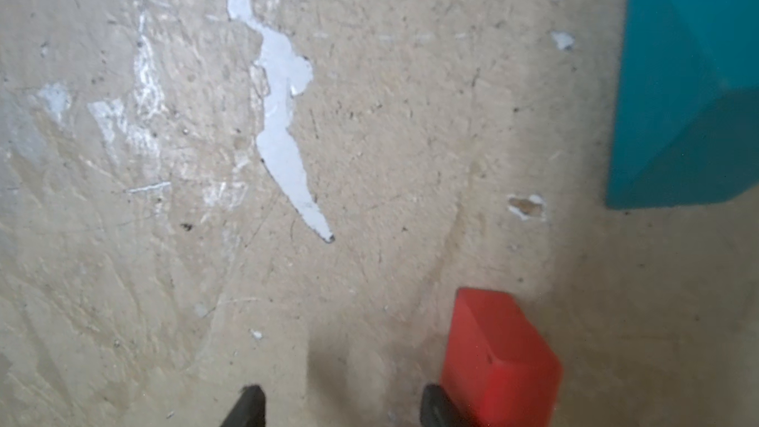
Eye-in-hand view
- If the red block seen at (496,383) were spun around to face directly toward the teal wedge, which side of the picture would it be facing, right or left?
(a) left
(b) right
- b
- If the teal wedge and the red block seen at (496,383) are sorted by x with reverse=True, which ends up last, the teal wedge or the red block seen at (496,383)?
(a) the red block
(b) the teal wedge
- a
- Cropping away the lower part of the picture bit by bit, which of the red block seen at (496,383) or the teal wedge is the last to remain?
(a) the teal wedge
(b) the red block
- a
